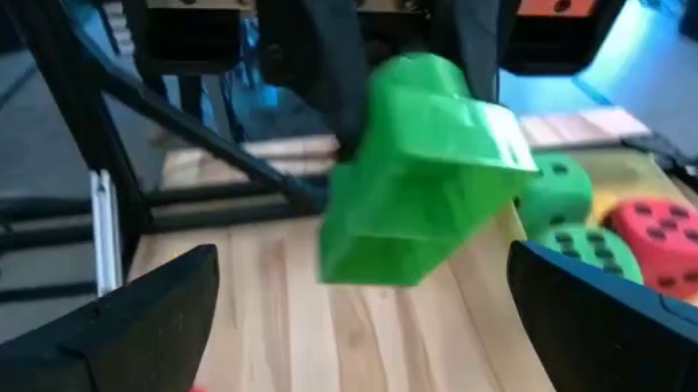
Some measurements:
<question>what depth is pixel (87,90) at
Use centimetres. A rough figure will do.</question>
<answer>Approximately 44 centimetres</answer>
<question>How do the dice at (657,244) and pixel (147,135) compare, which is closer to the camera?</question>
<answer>The dice at (657,244)</answer>
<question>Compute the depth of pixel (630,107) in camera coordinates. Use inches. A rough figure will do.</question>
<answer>Approximately 91 inches</answer>
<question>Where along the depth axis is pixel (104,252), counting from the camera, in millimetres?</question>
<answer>Approximately 482 millimetres</answer>
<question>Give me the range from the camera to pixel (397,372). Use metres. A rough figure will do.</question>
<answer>Approximately 0.40 metres</answer>
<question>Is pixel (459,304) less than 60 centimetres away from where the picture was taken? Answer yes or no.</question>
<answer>Yes</answer>
